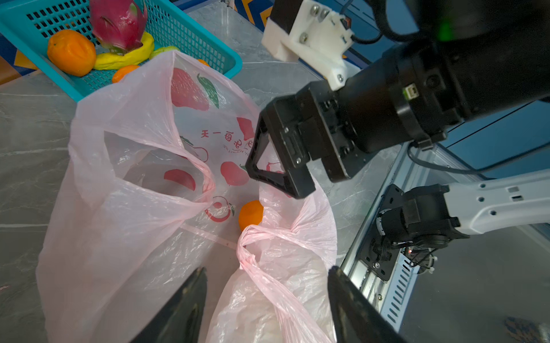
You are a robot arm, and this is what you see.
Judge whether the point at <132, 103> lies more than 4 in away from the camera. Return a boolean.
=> True
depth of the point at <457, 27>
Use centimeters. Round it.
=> 8 cm
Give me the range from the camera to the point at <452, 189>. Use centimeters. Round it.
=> 29 cm
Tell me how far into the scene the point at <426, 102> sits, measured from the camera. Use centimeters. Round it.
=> 10 cm
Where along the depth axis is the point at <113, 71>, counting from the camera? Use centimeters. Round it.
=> 43 cm
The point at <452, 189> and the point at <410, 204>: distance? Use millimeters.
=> 59 mm
